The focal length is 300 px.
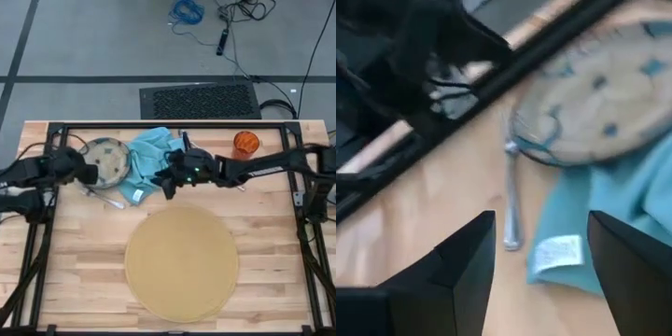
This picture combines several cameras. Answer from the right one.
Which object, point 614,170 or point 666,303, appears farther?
point 614,170

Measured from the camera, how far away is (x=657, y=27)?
13.31 inches

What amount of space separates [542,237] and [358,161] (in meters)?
0.506

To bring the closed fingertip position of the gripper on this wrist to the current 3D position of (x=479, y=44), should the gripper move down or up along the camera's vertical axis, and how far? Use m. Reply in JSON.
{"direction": "up", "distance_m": 0.138}

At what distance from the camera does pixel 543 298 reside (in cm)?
23.6

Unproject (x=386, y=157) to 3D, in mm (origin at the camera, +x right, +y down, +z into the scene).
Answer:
(-201, -18, 525)

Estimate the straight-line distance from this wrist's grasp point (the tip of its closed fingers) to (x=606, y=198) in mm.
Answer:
135

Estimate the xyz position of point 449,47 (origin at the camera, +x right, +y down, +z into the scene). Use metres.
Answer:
(-0.050, -0.112, 0.283)

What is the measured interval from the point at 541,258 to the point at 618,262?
0.493 feet

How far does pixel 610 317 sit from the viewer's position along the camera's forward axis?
7.94 inches

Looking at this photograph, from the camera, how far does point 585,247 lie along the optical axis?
212 millimetres

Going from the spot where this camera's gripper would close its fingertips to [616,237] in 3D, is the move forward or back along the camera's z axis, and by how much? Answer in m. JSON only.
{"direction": "back", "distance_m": 0.028}

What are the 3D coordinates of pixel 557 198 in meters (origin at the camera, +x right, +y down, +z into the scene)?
(0.048, 0.027, 0.269)

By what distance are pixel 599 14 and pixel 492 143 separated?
0.256m

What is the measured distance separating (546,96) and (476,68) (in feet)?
0.737

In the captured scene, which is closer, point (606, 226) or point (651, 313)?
point (651, 313)

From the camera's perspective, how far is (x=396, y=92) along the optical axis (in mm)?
416

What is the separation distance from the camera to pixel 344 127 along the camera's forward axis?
2.302m

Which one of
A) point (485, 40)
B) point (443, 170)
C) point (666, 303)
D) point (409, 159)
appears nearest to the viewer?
point (666, 303)

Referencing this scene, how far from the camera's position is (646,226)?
19.3 centimetres

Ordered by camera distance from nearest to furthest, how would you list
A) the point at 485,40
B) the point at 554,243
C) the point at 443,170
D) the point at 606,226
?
the point at 606,226 → the point at 554,243 → the point at 485,40 → the point at 443,170

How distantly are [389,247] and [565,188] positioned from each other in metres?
0.250

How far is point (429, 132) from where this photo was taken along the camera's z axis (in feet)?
1.543

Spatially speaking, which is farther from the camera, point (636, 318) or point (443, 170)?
point (443, 170)

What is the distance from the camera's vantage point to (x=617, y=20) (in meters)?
0.424

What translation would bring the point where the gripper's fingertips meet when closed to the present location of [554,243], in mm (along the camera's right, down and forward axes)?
(25, 37, 119)

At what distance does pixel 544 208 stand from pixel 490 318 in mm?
104
